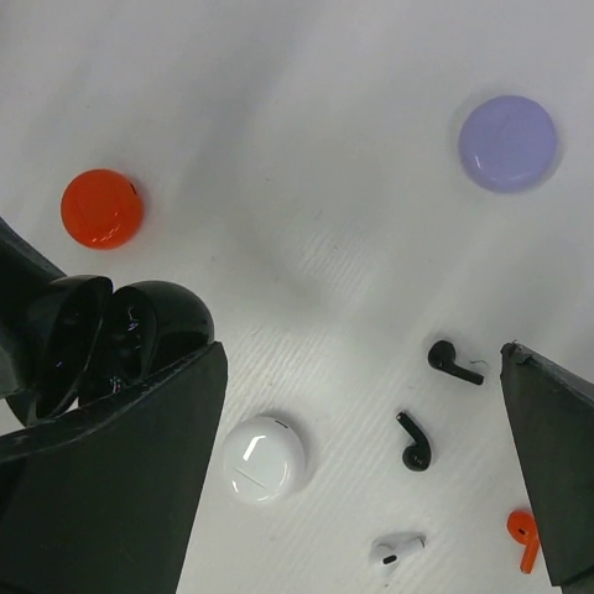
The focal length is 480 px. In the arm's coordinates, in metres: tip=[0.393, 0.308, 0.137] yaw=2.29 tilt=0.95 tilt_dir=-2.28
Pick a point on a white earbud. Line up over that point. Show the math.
White earbud: pixel (386, 556)
Where the gripper would land: (404, 339)
Gap right in the image ≈ -0.008 m
Gap up in the image ≈ -0.119 m
Image right, in the arm's axes = (cos(yaw), sin(yaw)) = (cos(2.29), sin(2.29)) = (-0.659, 0.752)
Image up, in the arm's axes = (-sin(yaw), cos(yaw)) = (-0.752, -0.659)
Move = gap right × image right + gap up × image up = -0.008 × (-0.659, 0.752) + (-0.119) × (-0.752, -0.659) = (0.095, 0.072) m
Target = tip + move = (0.393, 0.308) + (0.095, 0.072) = (0.488, 0.380) m
Distance to move = √(0.095² + 0.072²) = 0.119 m
Lined up to begin with (within 0.02 m)? 0.119 ≥ 0.02, so no
